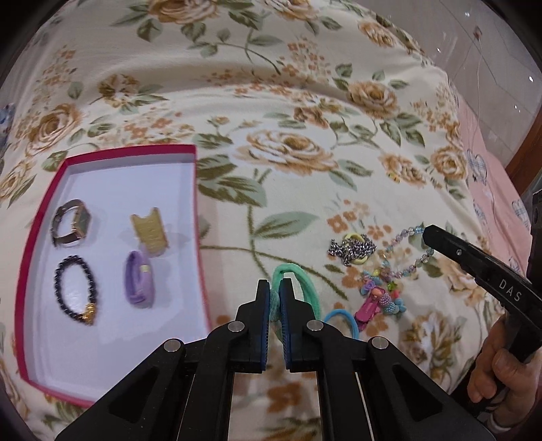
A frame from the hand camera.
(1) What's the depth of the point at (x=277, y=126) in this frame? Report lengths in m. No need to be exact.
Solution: 0.35
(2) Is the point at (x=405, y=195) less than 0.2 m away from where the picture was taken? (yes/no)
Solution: No
